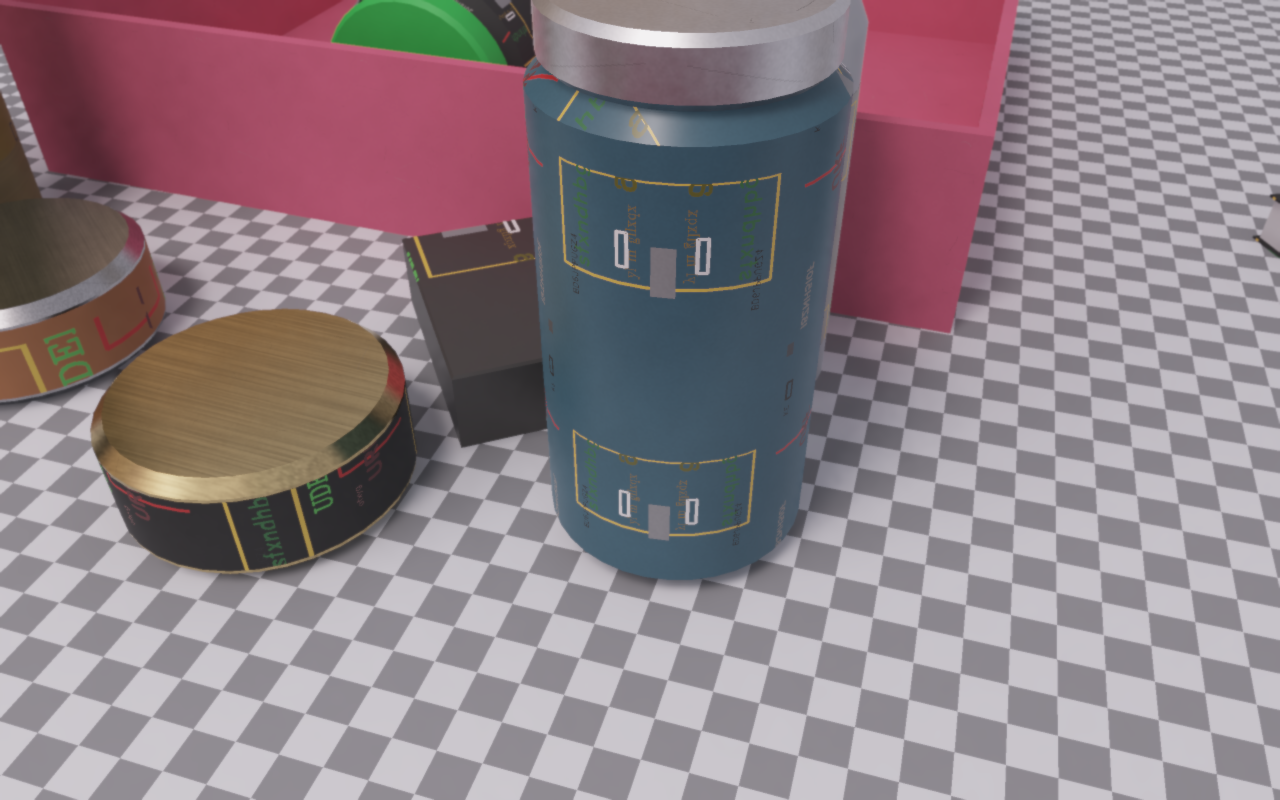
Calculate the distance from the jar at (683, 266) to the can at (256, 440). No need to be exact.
About 13 centimeters.
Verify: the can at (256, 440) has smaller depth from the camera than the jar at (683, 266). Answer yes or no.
no
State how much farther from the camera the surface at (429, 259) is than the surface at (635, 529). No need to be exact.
9 centimeters behind.
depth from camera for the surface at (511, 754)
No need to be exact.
The depth is 24 centimeters.
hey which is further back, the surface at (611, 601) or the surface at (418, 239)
The more distant is the surface at (418, 239).
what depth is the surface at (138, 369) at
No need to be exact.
The camera is 30 centimeters from the surface at (138, 369).
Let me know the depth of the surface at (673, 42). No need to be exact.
I'd estimate 19 centimeters.
